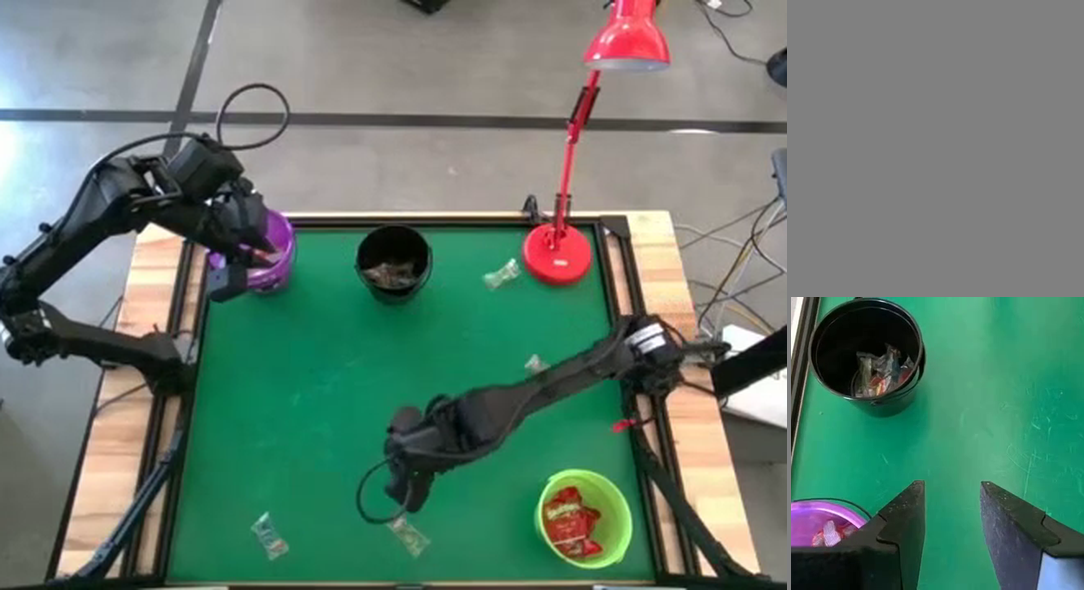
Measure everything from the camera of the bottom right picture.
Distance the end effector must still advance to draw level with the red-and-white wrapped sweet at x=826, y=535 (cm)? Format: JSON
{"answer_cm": 17.8}
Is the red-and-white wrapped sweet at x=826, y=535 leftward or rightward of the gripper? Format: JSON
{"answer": "left"}
